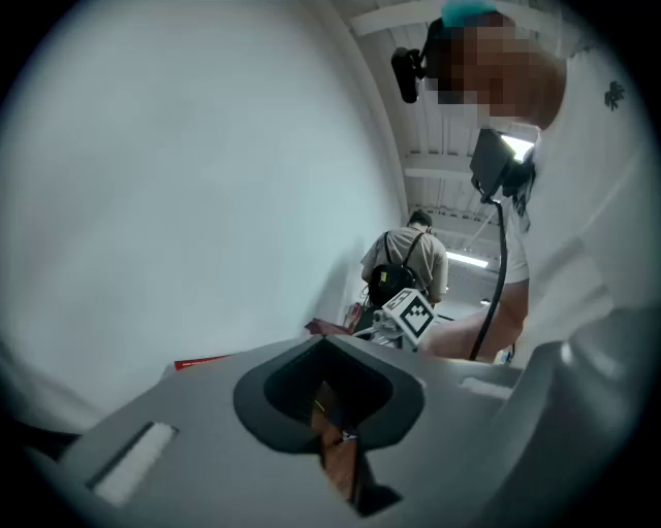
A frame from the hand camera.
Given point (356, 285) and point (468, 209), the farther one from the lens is point (468, 209).
